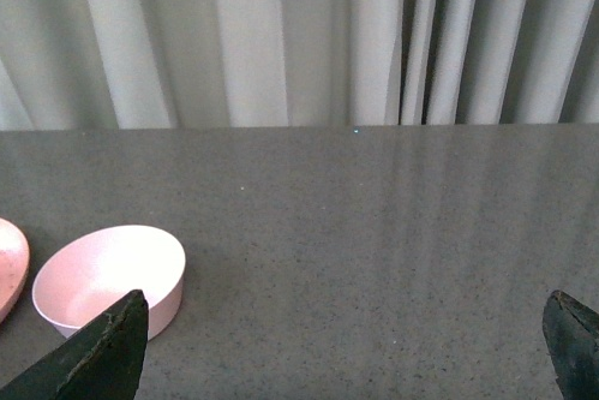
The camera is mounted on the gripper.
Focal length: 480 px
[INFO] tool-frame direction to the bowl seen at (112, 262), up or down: down
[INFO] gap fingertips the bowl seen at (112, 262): 0.390 m
